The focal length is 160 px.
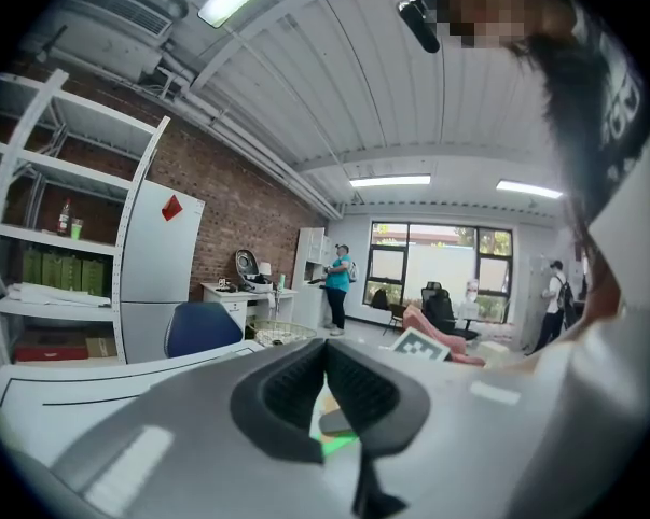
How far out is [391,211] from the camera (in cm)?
361.7

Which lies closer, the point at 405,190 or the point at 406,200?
the point at 405,190

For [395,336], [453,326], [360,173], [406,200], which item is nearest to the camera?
[453,326]

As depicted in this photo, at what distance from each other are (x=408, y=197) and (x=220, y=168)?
3524 mm

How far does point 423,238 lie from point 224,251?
4.076 meters

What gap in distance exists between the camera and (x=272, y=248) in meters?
2.696

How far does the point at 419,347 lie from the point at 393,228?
4174 millimetres

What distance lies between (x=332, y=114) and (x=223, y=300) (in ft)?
7.813

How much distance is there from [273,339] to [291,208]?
2451 millimetres

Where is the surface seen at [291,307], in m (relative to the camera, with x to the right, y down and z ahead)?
(-0.507, 0.734, 2.389)

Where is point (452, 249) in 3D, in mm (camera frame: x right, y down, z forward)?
(3006, -243, 3282)

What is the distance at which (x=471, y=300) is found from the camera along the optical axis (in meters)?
2.562

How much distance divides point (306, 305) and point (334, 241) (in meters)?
2.046

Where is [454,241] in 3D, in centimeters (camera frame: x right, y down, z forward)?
(306.9, -42.3, 326.8)

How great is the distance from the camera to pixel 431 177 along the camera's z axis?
235.3 centimetres

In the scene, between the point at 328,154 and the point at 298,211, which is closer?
the point at 328,154

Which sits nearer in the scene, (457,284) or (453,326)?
(453,326)

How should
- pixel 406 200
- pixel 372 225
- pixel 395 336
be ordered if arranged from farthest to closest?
pixel 372 225, pixel 406 200, pixel 395 336

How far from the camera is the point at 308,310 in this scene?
114.35 inches

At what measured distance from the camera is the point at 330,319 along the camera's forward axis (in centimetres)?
337.5

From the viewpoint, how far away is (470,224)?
3061mm

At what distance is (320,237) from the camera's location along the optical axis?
10.055ft

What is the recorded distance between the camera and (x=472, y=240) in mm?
3072
